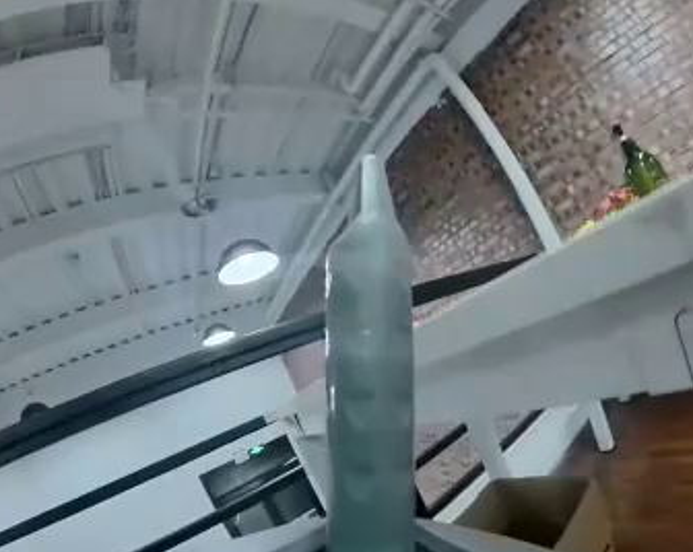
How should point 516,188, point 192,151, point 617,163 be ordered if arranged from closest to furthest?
point 617,163 < point 516,188 < point 192,151

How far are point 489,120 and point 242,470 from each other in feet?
13.982

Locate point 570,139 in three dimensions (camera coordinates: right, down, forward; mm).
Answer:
(997, -700, 1271)

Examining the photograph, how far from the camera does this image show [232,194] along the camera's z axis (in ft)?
8.009

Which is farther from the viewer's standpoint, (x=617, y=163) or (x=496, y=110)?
(x=496, y=110)

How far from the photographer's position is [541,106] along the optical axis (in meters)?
1.357

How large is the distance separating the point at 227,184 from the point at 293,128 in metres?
0.644

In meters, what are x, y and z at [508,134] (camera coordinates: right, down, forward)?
(0.807, -0.775, 1.530)

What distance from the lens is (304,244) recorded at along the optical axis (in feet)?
11.003

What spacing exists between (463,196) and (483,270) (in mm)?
807

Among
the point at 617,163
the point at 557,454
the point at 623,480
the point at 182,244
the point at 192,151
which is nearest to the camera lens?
the point at 623,480

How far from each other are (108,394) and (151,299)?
3.333 metres

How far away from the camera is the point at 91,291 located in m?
2.746

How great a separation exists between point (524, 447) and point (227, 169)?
2.587m

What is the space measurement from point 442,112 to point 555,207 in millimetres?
895

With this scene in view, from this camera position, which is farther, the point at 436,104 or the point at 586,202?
the point at 436,104

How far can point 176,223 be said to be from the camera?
265.3 cm

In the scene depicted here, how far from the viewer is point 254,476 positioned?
337.6 cm

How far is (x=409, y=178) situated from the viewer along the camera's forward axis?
2152 millimetres

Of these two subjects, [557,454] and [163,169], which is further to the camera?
[163,169]

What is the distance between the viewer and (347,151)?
265.7 centimetres

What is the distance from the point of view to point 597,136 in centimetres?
116.8

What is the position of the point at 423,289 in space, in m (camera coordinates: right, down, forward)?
(0.243, 0.037, 0.982)
